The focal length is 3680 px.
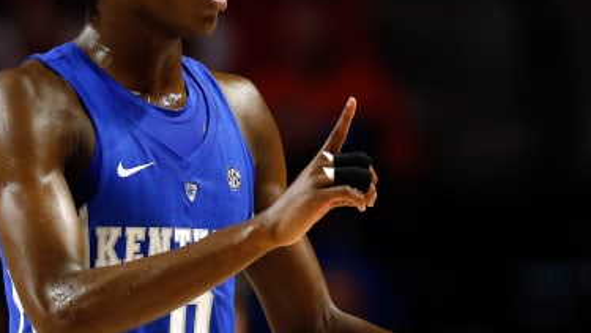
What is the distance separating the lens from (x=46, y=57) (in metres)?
8.47

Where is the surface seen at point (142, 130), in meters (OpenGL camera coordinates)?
(-0.35, 0.08, -8.33)

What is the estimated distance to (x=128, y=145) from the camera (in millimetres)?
8210

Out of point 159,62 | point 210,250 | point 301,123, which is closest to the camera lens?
point 210,250

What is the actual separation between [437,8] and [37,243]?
17625 mm

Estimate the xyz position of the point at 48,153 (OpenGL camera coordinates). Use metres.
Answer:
(-0.53, 0.03, -7.91)

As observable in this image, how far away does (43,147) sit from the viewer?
7.91 meters

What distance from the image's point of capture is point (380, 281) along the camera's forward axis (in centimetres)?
1940

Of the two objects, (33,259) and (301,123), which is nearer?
(33,259)

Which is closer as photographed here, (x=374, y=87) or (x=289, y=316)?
(x=289, y=316)

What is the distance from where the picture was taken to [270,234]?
7.28m

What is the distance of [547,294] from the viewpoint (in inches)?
796

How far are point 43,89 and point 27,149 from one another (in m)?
0.32

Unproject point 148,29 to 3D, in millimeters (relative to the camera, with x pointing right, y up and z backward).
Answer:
(-340, 318, -8534)

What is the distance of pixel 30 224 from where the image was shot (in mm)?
7668

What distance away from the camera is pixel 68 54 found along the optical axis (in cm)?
853

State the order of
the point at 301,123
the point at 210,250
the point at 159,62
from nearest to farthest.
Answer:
the point at 210,250 → the point at 159,62 → the point at 301,123

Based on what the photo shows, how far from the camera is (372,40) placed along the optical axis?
79.5 feet

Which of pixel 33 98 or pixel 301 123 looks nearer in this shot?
pixel 33 98

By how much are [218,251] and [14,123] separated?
2.69 ft

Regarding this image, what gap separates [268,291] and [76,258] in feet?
5.24

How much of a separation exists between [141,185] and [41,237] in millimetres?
578

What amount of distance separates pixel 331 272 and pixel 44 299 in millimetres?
11553
